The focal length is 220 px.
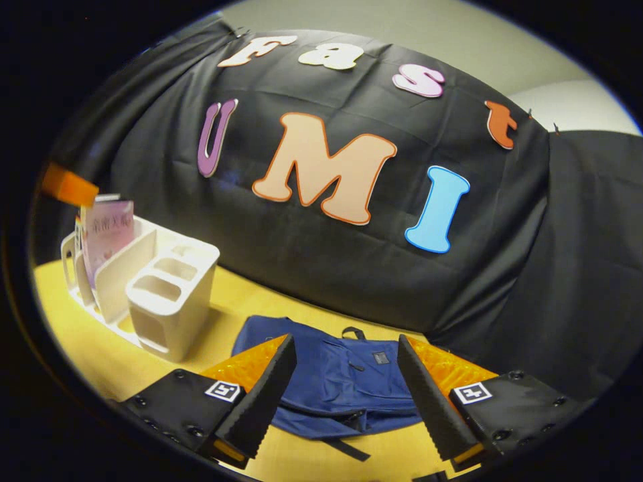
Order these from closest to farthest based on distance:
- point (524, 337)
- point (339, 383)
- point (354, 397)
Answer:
1. point (354, 397)
2. point (339, 383)
3. point (524, 337)

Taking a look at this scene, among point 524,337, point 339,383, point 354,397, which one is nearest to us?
point 354,397

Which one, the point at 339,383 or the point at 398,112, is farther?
the point at 398,112

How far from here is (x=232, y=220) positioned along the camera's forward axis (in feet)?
2.055

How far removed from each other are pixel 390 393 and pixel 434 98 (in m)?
0.918

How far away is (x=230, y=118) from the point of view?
21.62 inches

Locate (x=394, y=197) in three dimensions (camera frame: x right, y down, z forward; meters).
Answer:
(0.204, -0.141, 0.567)

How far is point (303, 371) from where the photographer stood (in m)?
0.281

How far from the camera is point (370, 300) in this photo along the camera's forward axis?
2.018 ft

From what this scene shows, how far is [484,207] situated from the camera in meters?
0.538

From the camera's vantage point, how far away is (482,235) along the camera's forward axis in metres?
0.545

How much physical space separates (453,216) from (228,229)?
2.290ft

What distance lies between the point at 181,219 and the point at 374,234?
67.1cm

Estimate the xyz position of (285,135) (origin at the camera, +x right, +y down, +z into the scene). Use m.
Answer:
(-0.114, -0.344, 0.546)

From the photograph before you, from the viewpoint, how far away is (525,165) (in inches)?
19.31

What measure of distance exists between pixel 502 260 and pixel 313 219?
2.158 feet

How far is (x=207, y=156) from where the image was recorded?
56.5cm

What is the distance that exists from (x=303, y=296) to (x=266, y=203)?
1.110ft

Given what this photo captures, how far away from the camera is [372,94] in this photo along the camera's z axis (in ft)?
1.691

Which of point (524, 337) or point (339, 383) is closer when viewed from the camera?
point (339, 383)

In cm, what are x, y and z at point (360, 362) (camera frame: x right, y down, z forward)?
(6.3, 25.1, 32.6)

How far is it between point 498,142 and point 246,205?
35.96 inches
